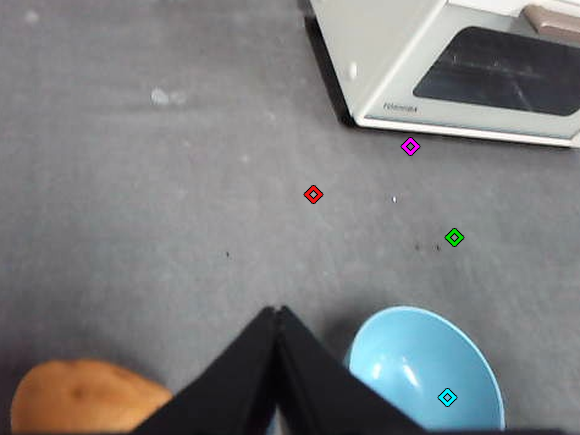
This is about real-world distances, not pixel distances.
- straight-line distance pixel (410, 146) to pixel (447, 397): 28.0 cm
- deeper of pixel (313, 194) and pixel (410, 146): Pixel (410, 146)
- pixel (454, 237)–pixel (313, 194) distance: 15.2 cm
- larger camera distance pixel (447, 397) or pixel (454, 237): Pixel (454, 237)
